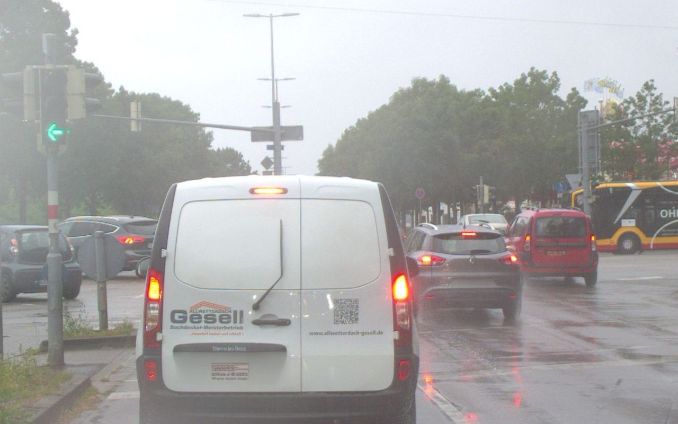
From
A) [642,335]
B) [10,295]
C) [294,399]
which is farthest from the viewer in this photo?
[642,335]

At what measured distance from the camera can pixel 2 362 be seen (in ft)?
49.6

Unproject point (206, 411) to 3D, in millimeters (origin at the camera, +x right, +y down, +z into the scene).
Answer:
(-770, 1156, 10561)

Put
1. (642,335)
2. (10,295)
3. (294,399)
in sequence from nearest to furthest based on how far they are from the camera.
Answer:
1. (294,399)
2. (10,295)
3. (642,335)

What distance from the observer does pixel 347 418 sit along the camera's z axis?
34.5 ft

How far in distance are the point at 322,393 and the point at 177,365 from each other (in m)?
0.86

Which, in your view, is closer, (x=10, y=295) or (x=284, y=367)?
(x=284, y=367)

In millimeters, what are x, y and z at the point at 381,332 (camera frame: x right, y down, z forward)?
(251, 703, 10663)

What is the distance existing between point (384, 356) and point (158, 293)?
2161mm

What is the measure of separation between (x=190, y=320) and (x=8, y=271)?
18.1 feet

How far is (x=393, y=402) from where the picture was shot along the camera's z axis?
420 inches

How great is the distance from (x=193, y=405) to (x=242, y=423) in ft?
1.03

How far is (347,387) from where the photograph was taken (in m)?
10.6

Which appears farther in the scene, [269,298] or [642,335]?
[642,335]

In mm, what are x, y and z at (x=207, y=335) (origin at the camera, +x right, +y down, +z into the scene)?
(-767, 719, 10610)

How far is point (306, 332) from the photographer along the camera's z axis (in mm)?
10498

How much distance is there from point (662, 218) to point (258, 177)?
71.3 metres

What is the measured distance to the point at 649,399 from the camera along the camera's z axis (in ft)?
51.0

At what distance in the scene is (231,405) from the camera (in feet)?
34.8

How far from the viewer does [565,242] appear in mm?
37392

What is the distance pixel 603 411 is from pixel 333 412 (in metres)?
4.56

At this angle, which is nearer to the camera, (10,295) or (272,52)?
(272,52)

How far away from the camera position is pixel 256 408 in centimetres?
1050
